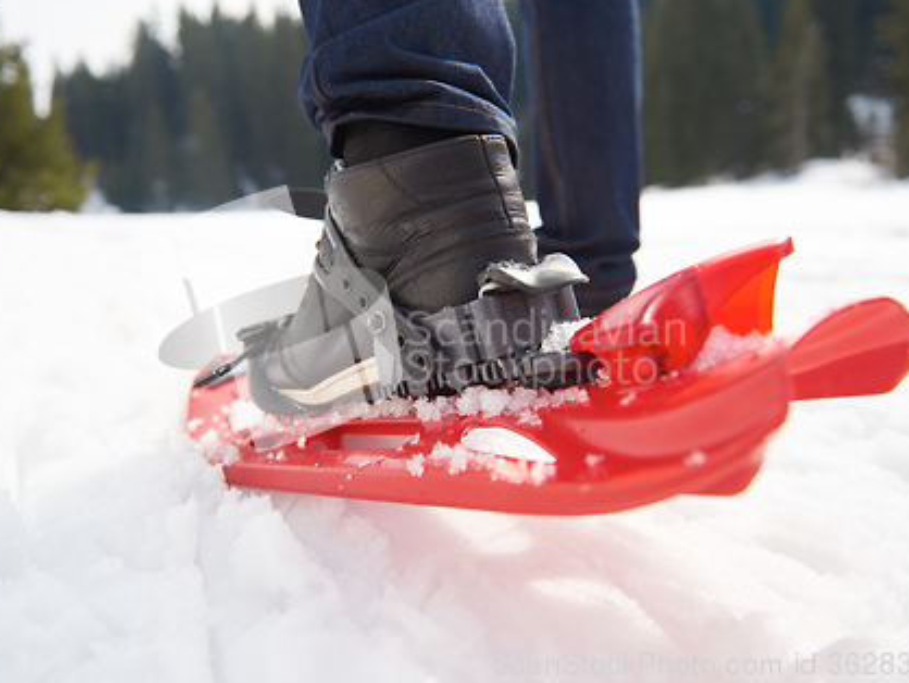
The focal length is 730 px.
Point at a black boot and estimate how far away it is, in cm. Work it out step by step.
Location: (401, 255)
Opposite edges: (259, 403), (505, 142)
Apparent size = √((505 − 259)² + (403 − 142)²) = 359 px
True size ≈ 26.7 cm
Depth = focal length × true size / apparent size = 730 × 26.7 / 359 = 54.3 cm
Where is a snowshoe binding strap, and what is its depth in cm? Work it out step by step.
Location: (449, 331)
Opposite edges: (244, 331), (592, 357)
Apparent size = √((592 − 244)² + (357 − 331)²) = 349 px
True size ≈ 25.2 cm
Depth = focal length × true size / apparent size = 730 × 25.2 / 349 = 52.7 cm
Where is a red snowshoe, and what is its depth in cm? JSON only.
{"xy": [592, 429], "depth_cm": 45.5}
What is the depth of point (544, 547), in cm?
53.0
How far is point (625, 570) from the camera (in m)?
0.506
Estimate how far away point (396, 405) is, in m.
0.602
